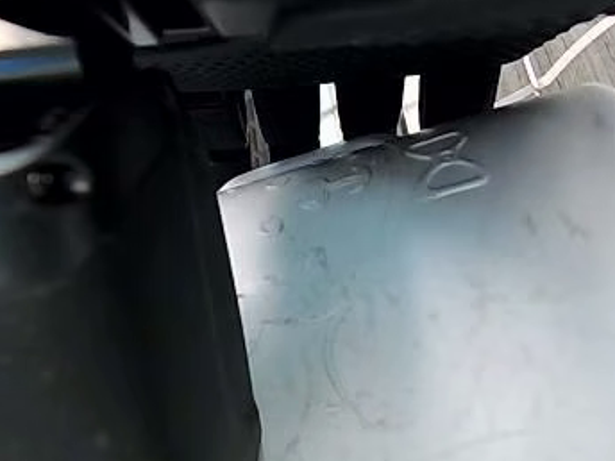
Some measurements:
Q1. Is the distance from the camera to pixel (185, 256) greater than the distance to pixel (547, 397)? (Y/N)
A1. N

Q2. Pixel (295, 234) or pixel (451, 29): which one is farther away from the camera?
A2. Pixel (295, 234)

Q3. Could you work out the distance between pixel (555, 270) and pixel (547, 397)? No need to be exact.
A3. 20 mm

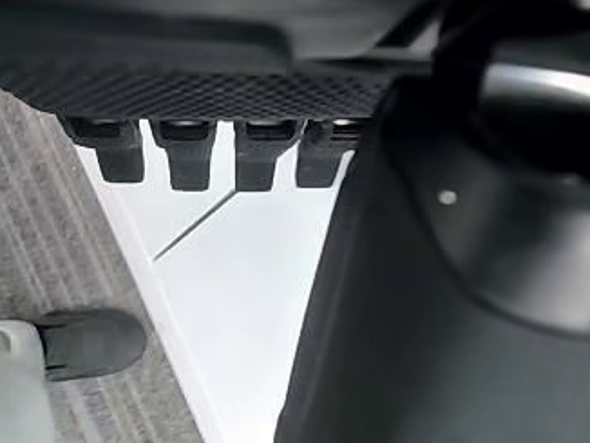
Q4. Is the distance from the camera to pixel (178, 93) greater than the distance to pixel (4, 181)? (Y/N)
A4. N

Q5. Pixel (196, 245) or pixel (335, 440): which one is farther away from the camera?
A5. Pixel (196, 245)

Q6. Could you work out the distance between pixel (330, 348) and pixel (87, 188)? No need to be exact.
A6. 582 mm

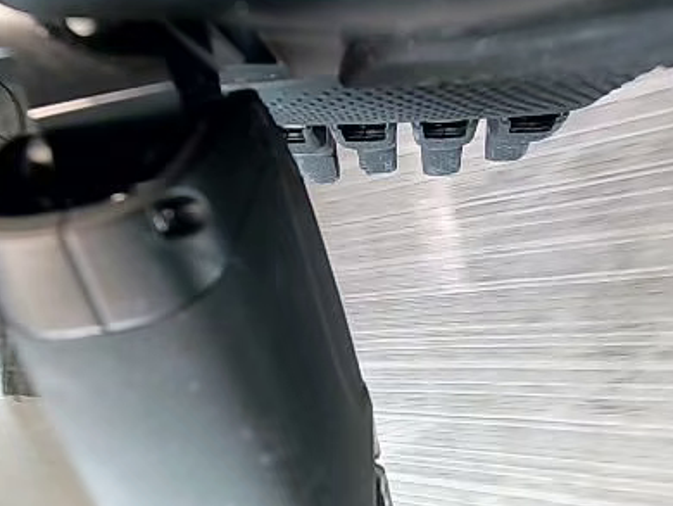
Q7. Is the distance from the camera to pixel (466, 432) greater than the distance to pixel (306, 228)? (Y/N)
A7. Y

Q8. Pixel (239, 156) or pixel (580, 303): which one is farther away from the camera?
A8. Pixel (580, 303)

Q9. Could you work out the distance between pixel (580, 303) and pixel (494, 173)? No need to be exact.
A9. 212 mm

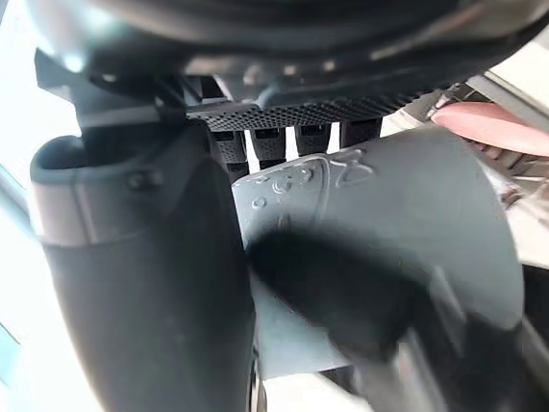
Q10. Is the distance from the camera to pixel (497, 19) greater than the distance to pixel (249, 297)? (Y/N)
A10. N

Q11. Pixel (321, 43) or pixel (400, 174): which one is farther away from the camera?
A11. Pixel (400, 174)

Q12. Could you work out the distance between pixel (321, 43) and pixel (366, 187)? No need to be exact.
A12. 43 mm

